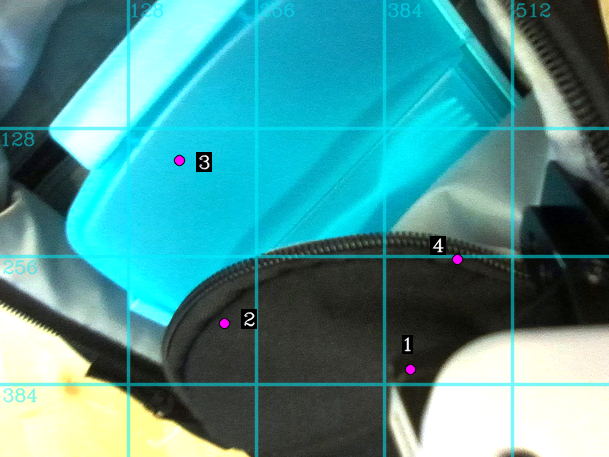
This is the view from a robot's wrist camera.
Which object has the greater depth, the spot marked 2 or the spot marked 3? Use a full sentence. Between the spot marked 2 and the spot marked 3, the object deeper in the scene is the spot marked 3.
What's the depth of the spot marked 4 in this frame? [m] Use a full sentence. The range from the camera to the spot marked 4 is 0.153 m.
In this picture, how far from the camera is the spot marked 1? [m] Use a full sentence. The estimated depth of the spot marked 1 from the camera is 0.102 m.
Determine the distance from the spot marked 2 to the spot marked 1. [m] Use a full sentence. The vector from the spot marked 2 to the spot marked 1 has a length of 0.083 m.
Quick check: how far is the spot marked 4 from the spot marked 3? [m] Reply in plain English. Straight-line distance, the spot marked 4 to the spot marked 3: 0.125 m.
